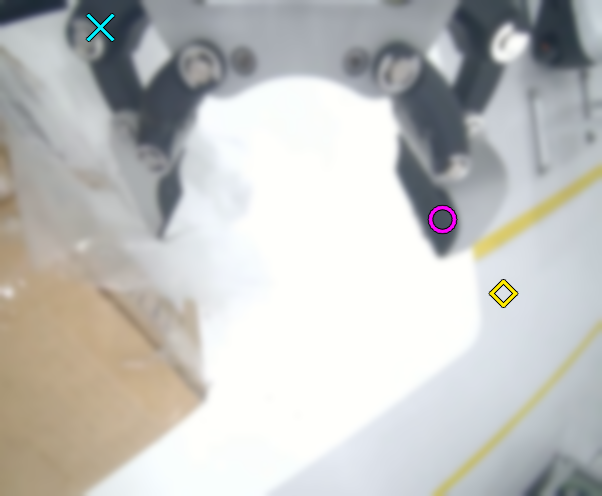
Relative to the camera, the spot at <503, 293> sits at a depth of 1.529 m.
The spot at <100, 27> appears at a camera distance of 0.057 m.
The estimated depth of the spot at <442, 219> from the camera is 0.094 m.
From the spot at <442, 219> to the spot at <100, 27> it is 0.114 m.
